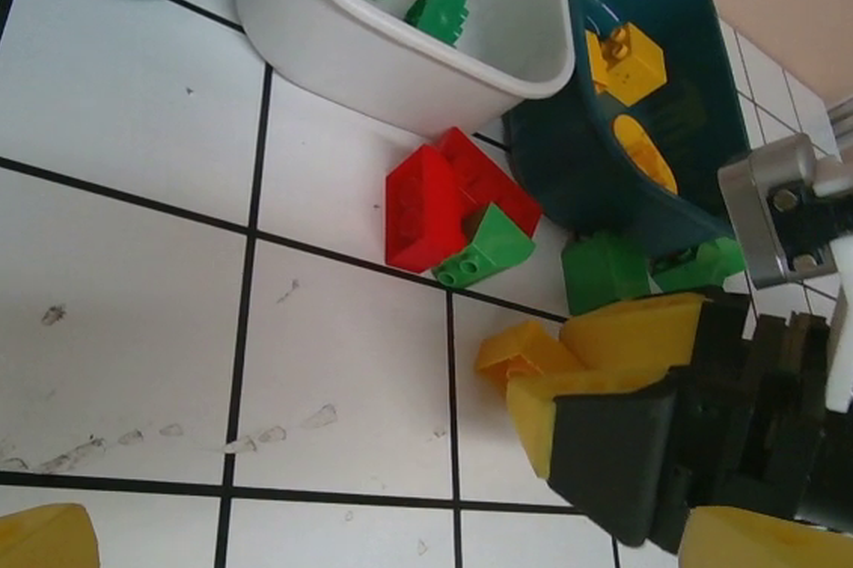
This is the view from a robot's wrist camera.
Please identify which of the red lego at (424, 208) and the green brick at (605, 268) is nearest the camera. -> red lego
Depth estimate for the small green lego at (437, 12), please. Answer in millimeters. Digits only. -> 293
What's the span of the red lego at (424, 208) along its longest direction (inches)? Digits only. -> 2.2
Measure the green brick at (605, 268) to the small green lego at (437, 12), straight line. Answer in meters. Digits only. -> 0.156
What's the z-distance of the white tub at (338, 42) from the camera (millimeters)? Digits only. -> 238
